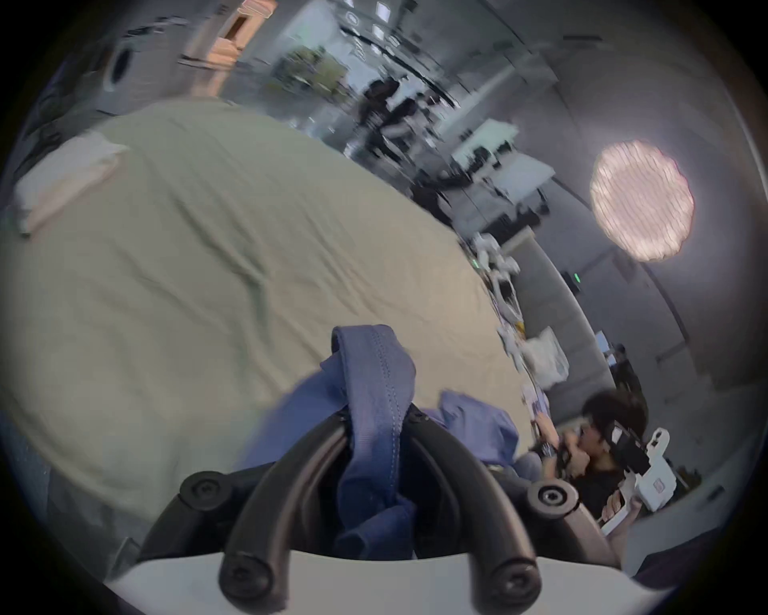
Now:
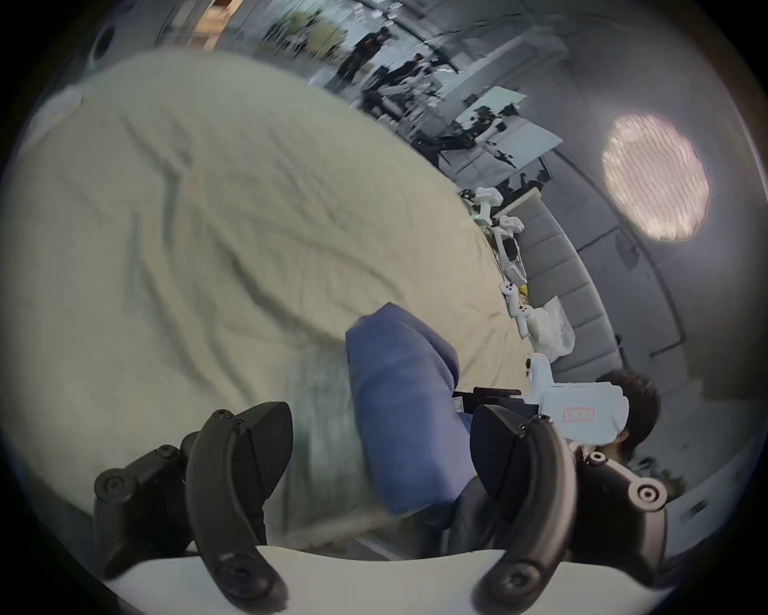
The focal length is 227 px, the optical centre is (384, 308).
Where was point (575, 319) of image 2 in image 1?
[568, 346]
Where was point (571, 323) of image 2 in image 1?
[564, 351]
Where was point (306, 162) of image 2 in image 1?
[338, 254]
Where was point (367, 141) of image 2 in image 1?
[379, 213]
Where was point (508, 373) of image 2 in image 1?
[506, 407]
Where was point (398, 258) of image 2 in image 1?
[412, 328]
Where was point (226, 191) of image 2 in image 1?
[292, 294]
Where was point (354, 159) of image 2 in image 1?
[371, 239]
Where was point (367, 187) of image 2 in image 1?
[384, 268]
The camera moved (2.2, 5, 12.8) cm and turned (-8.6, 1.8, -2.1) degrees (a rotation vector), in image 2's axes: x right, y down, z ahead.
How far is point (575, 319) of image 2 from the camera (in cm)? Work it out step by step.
In image 1: (568, 346)
Lens distortion: too large to triangulate
Depth: about 77.2 cm
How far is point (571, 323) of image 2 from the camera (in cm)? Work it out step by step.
In image 1: (564, 351)
Lens distortion: too large to triangulate
Depth: about 78.3 cm
